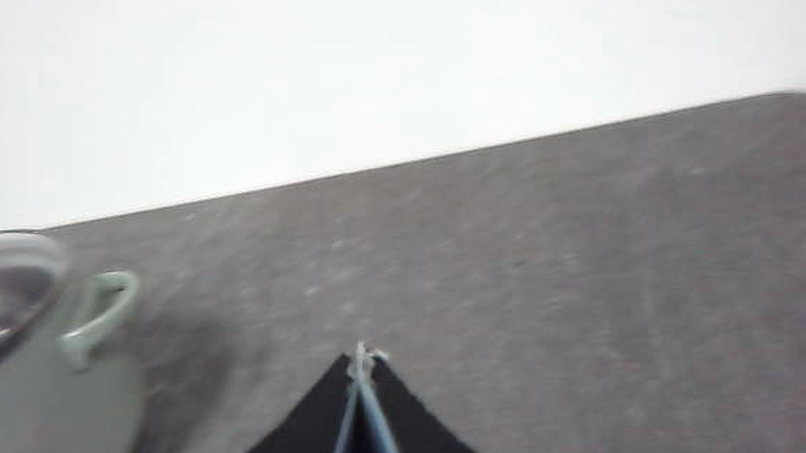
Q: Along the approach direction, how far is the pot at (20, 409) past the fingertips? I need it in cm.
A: Around 16.3 centimeters forward.
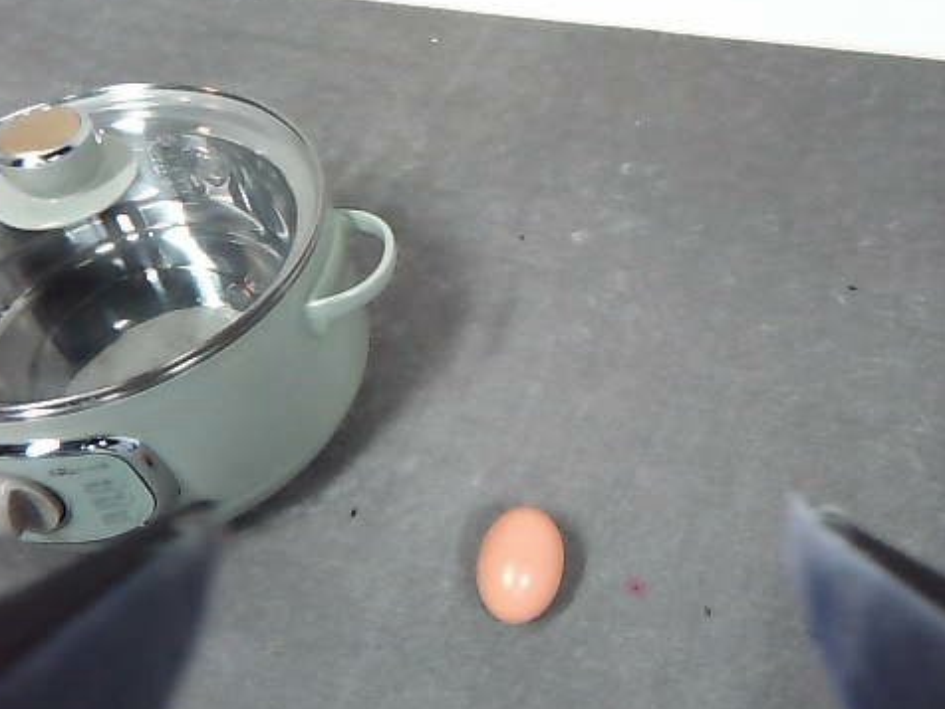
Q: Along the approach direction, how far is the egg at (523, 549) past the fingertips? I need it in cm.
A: Around 25.3 centimeters forward.
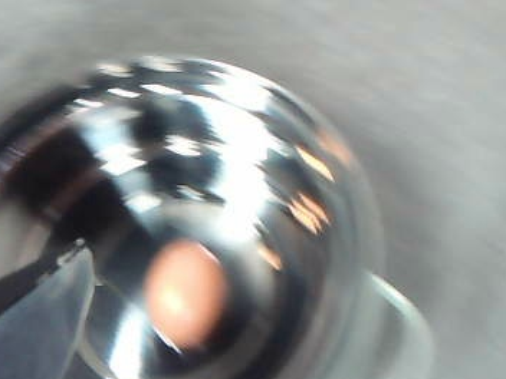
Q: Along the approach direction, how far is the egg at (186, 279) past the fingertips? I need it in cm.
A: Around 25.9 centimeters forward.
